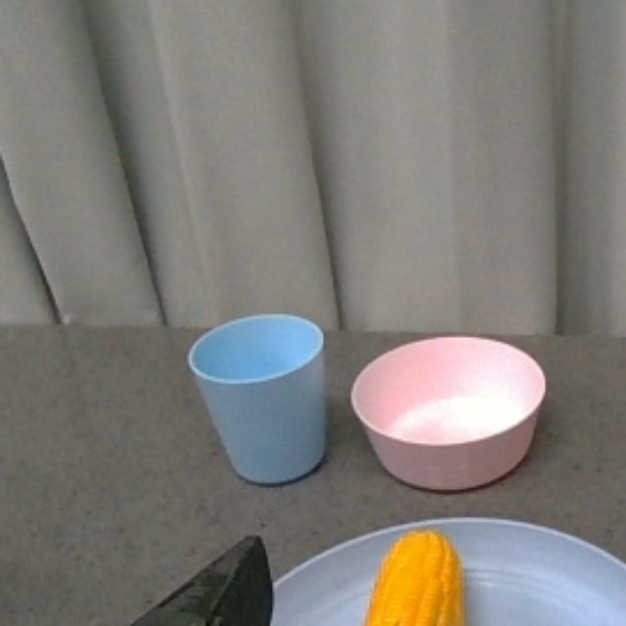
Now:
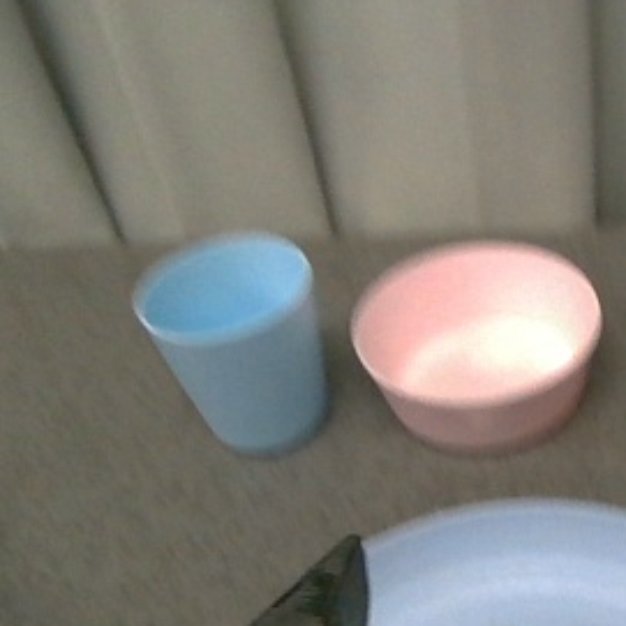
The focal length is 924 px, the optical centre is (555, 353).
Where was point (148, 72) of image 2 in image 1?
[211, 188]
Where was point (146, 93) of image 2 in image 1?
[207, 203]
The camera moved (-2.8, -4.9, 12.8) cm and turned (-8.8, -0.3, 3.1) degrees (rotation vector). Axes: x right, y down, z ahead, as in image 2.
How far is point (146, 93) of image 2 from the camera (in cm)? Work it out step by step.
In image 1: (207, 203)
Lens distortion: small
Corrected for the turn = (207, 203) rotated by (8.8, 0.3, -3.1) degrees = (188, 73)
Parallax in x = 188 - 146 = 42 px
Pixels from centre = 188 - 555 = -367 px
Depth = (focal length · move right - pixels from centre · move ahead) / parallax = (924 · (-2.8) - (-367) · 12.8) / 42 = (-2587.2 - (-4697.6)) / 42 = 2110.4 / 42 = 50.2 cm
